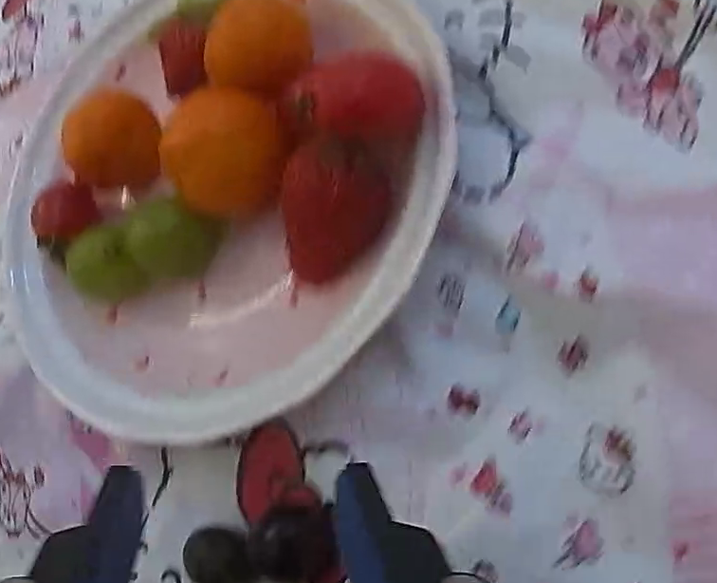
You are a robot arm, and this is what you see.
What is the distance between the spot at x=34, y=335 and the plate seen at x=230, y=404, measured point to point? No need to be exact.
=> 10 cm.
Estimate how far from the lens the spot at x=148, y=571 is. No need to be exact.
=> 18 cm.
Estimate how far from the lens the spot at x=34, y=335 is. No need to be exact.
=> 21 cm.
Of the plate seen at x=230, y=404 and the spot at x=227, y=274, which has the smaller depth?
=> The plate seen at x=230, y=404.
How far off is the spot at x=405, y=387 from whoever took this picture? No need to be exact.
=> 17 cm.
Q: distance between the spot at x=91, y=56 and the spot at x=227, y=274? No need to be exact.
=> 13 cm.
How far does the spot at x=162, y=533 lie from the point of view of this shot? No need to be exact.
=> 19 cm.
